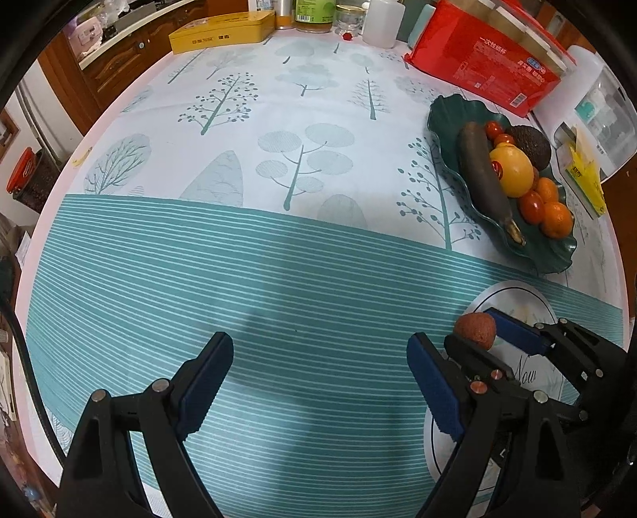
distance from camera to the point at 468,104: 22 centimeters
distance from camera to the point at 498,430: 5 centimeters
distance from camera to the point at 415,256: 17 centimeters
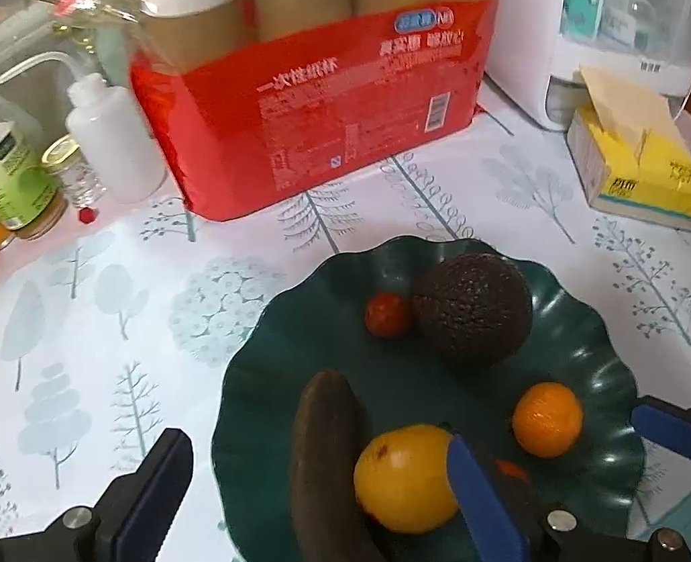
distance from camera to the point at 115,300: 29 centimeters
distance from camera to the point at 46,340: 27 centimeters
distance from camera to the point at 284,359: 23 centimeters
